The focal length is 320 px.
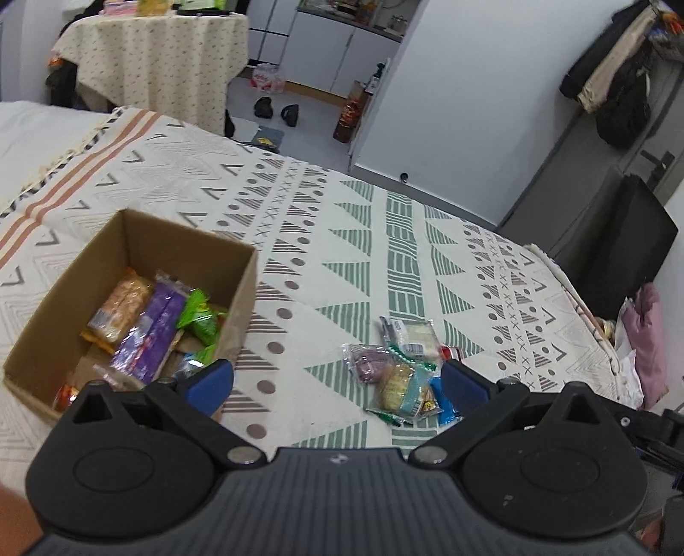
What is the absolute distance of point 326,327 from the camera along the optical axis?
0.366 metres

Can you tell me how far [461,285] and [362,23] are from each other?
2.690 metres

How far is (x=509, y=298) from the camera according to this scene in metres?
0.533

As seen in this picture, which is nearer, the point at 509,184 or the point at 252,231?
the point at 252,231

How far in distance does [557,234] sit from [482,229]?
85.8cm

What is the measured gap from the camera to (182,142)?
0.538m

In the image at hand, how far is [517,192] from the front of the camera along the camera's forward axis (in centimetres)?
151.1

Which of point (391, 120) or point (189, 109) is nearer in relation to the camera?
point (189, 109)

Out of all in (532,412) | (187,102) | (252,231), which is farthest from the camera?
(187,102)

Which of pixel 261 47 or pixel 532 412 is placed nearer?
pixel 532 412

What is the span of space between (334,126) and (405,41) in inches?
36.36

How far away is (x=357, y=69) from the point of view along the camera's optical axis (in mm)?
2118

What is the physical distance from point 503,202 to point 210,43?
1.602m

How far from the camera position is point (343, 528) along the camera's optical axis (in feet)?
0.133

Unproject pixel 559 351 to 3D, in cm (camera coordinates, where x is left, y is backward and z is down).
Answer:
(-41.4, -47.8, 12.3)

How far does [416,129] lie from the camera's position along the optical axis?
137.3 cm

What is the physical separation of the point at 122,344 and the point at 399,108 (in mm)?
1472

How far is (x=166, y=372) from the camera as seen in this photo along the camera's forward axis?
0.256 metres

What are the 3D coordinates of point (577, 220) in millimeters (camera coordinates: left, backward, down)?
(-1032, -1063, -279)

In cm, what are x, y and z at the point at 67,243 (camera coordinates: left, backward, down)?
(36.4, -31.1, -5.7)

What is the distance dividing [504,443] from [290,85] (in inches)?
110.03

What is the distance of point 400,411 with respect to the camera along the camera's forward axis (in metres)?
0.300

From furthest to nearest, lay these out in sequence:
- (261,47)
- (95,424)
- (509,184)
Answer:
(261,47) → (509,184) → (95,424)
